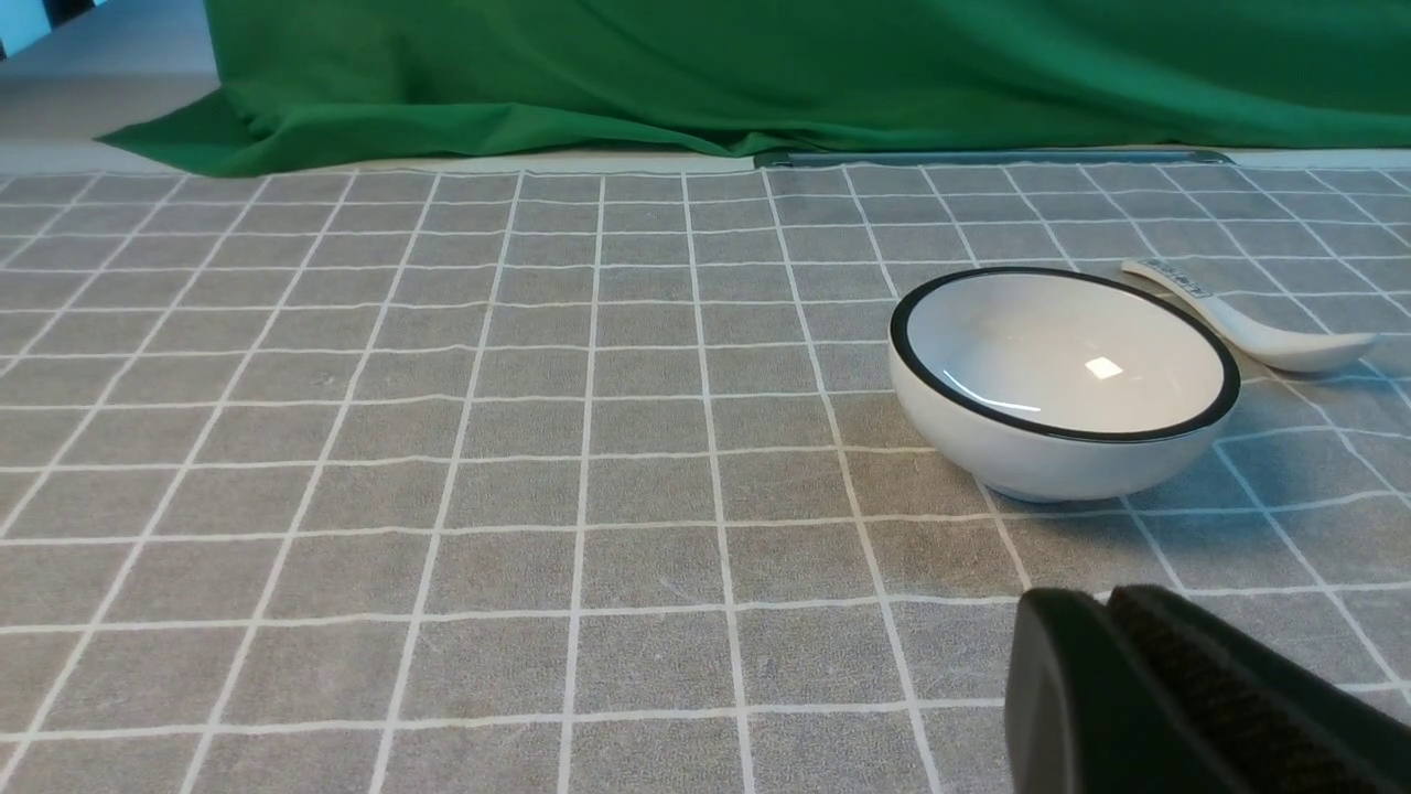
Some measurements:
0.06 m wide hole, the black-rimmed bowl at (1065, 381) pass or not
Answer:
No
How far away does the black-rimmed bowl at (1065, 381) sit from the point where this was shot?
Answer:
Around 0.371 m
